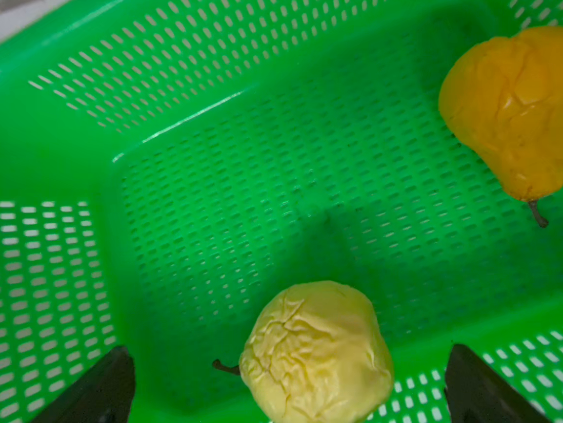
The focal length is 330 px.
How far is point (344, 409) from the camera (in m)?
0.150
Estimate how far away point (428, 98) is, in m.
0.218
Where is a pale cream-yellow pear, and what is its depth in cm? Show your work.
Pixel: (314, 358)
Edge pixels: (258, 404), (376, 315)
Apparent span = sqrt((376 - 258)**2 + (404 - 315)**2) = 148 px
Physical span ~ 7.1 cm
Distance = focal length * physical span / apparent span = 330 * 7.1 / 148 = 15.8 cm
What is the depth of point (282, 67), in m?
0.243
